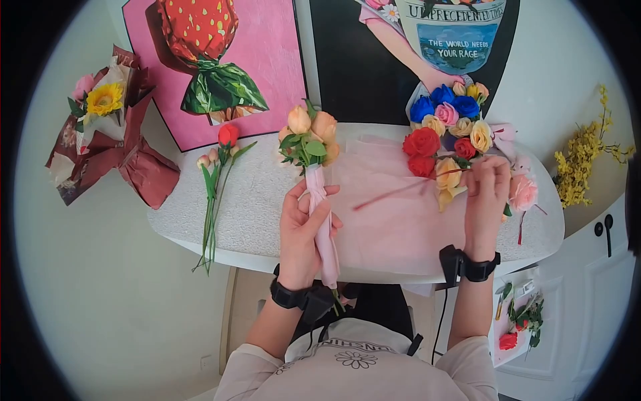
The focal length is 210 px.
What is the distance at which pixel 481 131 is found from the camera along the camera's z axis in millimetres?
340

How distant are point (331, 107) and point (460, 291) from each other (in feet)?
1.575

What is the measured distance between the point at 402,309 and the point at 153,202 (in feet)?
2.727

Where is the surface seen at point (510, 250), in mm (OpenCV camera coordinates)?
(415, 105, 317)

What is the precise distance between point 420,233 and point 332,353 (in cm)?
25.7

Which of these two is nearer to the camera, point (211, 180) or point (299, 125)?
point (299, 125)

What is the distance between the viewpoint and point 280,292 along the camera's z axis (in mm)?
267

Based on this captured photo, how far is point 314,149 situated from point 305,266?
157mm

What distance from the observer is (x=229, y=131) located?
438 millimetres

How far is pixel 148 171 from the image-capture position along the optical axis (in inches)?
14.85

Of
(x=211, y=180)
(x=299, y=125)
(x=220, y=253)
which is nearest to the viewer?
(x=299, y=125)

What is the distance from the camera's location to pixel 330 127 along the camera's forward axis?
26.8 cm

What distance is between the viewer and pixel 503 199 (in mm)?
200

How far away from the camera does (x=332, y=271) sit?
305 millimetres

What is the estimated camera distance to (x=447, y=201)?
1.169 feet

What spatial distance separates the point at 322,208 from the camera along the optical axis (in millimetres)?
282

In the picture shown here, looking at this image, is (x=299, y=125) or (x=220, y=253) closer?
(x=299, y=125)

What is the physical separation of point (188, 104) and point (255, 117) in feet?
0.661

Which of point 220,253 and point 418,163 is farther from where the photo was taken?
point 220,253

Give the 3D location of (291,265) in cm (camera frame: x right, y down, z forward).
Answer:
(-4.9, 8.2, 26.4)

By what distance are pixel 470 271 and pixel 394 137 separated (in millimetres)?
365

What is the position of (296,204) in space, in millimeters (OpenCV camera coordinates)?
(-46, 1, 303)

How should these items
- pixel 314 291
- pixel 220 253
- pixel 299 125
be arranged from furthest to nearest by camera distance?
pixel 220 253, pixel 314 291, pixel 299 125
